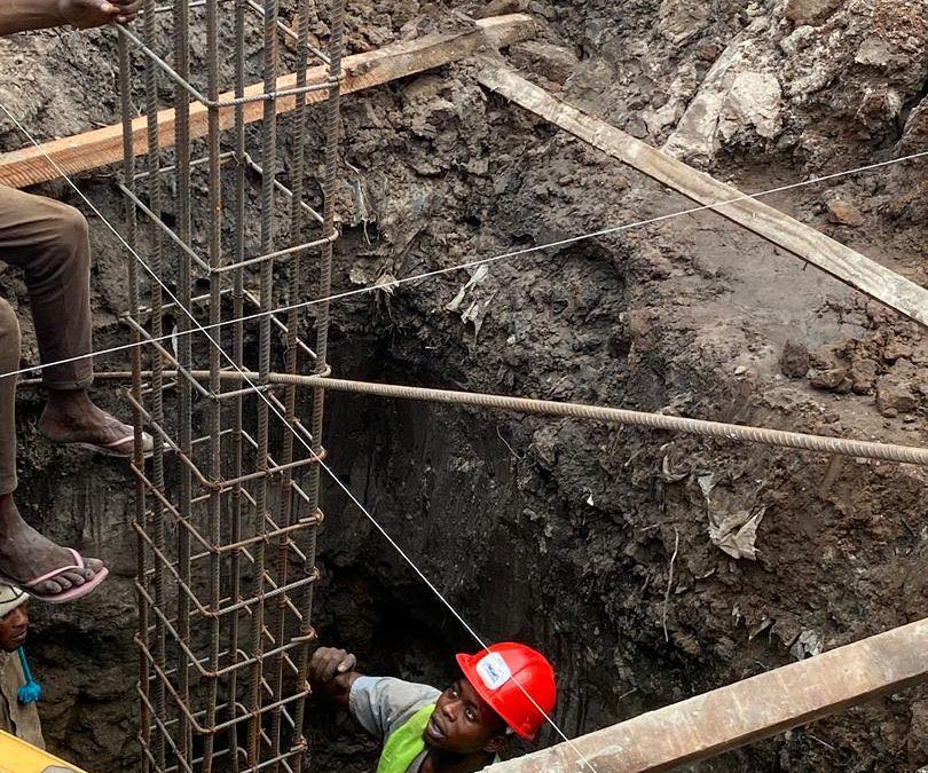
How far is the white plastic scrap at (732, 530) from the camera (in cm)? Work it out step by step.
Edge pixels: (708, 512), (764, 512)
True size ≈ 17.6 cm
Size in the image = 764 - 708 = 56 px
Focal length ≈ 1290 px
Depth = focal length × true size / size in the image = 1290 × 17.6 / 56 = 405.4 cm
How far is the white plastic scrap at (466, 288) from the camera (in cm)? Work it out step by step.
Edge pixels: (487, 264), (446, 310)
True size ≈ 24.0 cm
Size in the image = √((487 - 446)² + (310 - 264)²) = 62 px
Depth = focal length × true size / size in the image = 1290 × 24.0 / 62 = 499.4 cm
